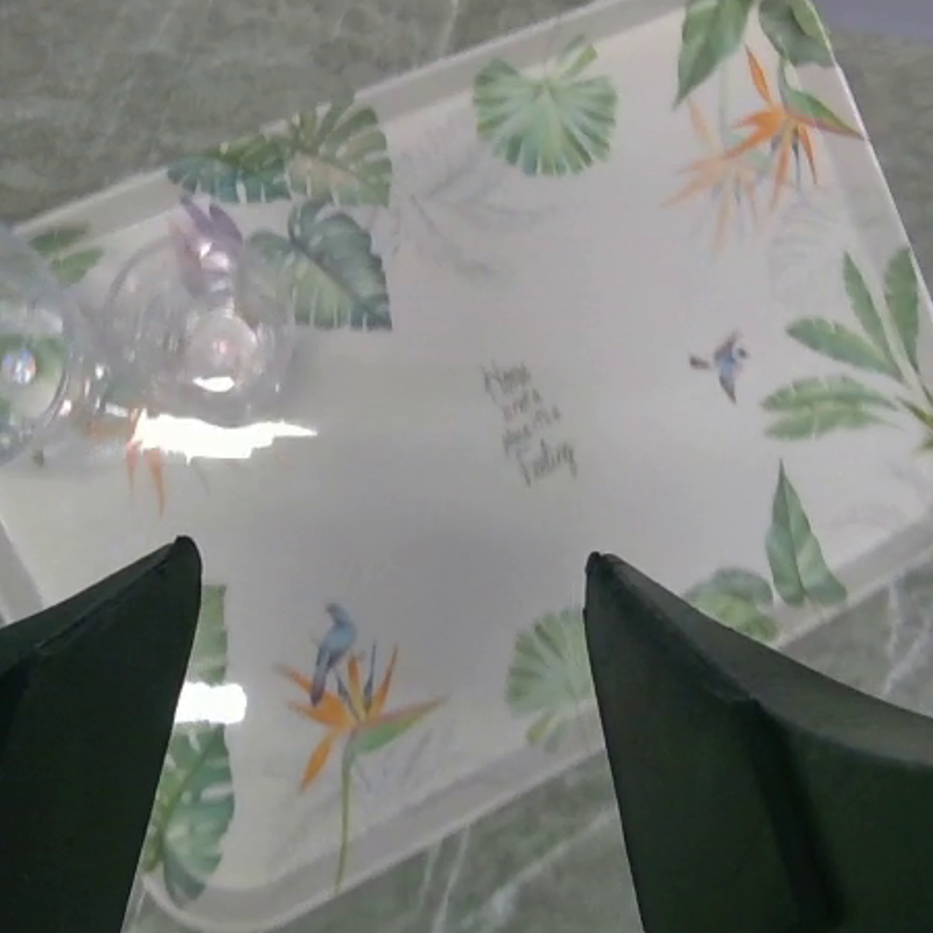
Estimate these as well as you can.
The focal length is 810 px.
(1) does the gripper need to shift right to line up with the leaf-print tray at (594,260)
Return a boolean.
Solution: true
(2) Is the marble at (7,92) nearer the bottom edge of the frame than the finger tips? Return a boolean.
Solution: false
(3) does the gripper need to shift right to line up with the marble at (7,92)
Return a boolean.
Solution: false
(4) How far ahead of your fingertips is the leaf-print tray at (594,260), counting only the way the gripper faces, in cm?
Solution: about 24cm
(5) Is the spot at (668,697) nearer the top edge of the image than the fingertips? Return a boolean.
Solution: false
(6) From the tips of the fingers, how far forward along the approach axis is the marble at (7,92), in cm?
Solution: about 25cm
